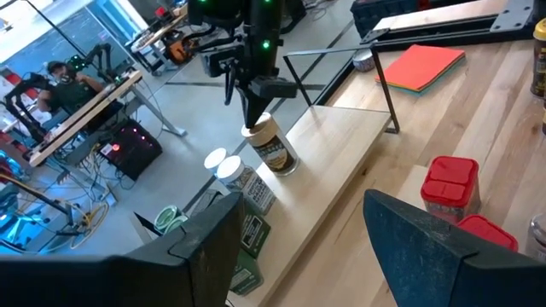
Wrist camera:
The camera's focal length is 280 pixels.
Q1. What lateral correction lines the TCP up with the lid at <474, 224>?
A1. 0.186 m right

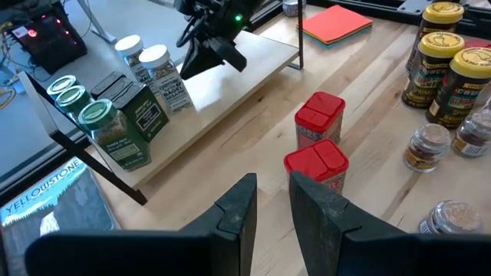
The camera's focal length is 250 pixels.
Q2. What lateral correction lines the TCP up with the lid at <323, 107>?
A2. 0.091 m right

